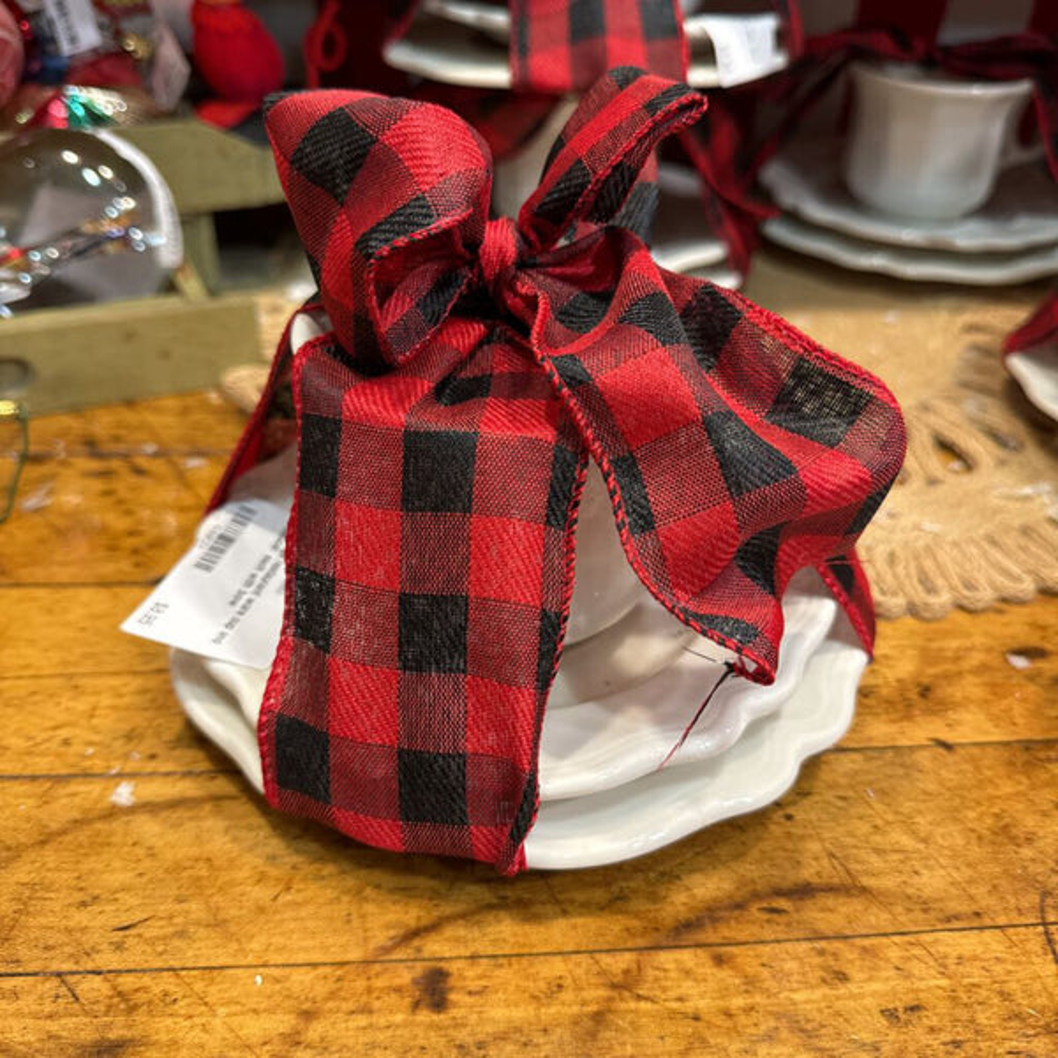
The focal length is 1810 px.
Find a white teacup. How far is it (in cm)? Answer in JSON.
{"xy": [930, 140], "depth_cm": 72.5}
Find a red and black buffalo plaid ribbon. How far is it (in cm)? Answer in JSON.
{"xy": [508, 457], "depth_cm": 43.5}
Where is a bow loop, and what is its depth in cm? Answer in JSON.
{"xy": [383, 210], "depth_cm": 43.5}
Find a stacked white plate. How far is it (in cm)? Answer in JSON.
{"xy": [626, 725], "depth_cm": 46.8}
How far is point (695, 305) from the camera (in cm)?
47.1
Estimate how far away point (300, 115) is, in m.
0.443
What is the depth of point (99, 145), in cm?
66.3
